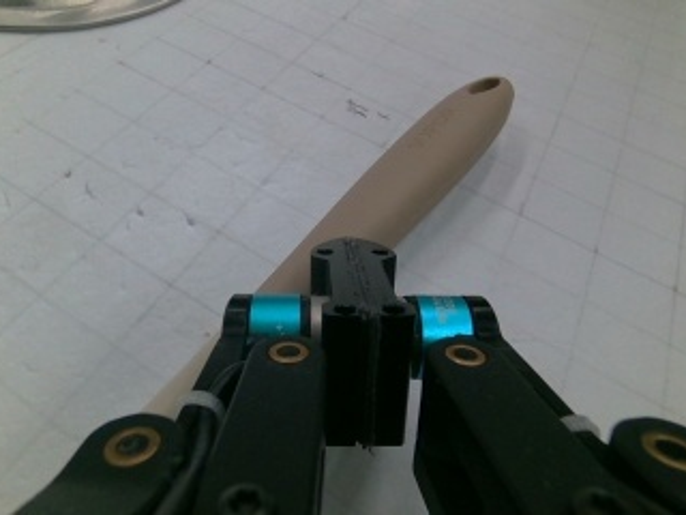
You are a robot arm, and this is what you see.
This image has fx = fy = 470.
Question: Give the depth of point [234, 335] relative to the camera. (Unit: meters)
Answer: 0.075 meters

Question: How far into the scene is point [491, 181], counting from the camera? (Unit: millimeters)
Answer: 155 millimeters

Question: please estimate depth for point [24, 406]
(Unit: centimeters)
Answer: 9.2 centimeters

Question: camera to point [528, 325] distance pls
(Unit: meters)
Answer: 0.127 meters

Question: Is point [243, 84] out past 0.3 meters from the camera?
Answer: no

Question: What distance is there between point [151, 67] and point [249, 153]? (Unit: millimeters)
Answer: 53 millimeters

